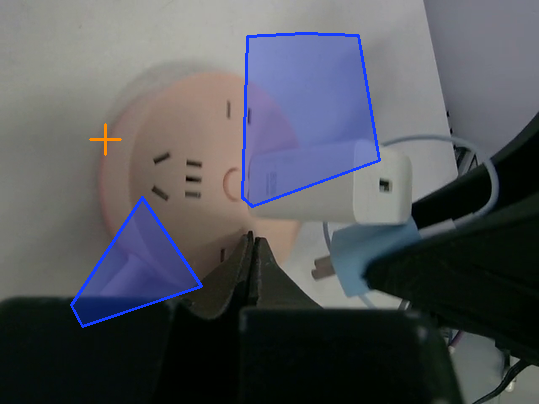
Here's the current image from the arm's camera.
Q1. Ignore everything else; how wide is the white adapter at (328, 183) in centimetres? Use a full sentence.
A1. Measured across, the white adapter at (328, 183) comes to 3.0 cm.

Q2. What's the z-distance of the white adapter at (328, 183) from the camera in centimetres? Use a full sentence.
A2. The white adapter at (328, 183) appears at a camera distance of 12.7 cm.

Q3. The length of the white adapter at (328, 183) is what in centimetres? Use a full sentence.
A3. The real-world length of the white adapter at (328, 183) comes to approximately 7.4 cm.

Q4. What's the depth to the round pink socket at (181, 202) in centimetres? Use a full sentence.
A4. From the lens, the round pink socket at (181, 202) is about 13.0 cm away.

